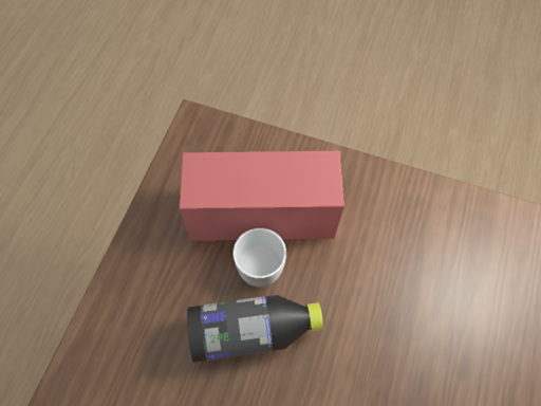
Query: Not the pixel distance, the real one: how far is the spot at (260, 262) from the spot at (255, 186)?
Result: Approx. 11 cm
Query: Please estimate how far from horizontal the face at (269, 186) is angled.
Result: Approx. 0 degrees
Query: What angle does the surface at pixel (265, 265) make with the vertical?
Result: Approx. 90 degrees
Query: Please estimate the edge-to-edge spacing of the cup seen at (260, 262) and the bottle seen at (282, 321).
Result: Approx. 2 cm
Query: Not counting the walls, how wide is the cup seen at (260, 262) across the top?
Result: Approx. 6 cm
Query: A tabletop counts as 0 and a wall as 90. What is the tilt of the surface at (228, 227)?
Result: Approx. 90 degrees
